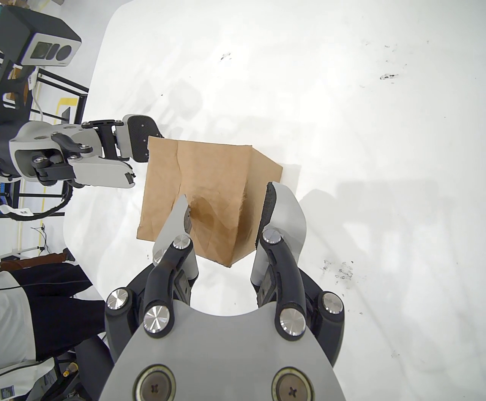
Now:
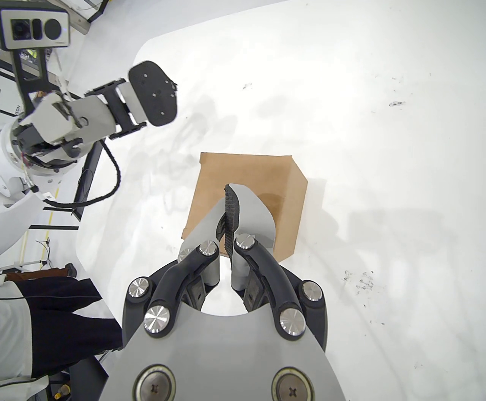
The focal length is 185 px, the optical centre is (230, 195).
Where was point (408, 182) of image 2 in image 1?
[395, 167]
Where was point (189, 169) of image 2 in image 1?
hidden
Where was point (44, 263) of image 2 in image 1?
[42, 249]
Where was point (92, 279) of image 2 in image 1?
[81, 265]
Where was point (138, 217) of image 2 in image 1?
[119, 205]
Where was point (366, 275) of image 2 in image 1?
[345, 264]
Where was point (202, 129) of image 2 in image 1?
[178, 109]
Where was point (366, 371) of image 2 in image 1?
[344, 357]
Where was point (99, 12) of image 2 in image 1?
out of view
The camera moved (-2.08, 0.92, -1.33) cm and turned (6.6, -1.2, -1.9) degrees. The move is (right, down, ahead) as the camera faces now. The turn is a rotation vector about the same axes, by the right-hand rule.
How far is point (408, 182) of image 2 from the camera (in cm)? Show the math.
Match in image 1: (395, 167)
Lens distortion: too large to triangulate
Depth ≈ 14.6 cm
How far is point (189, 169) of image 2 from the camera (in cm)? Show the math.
Match in image 1: hidden, so can't triangulate
Depth ≈ 29.3 cm
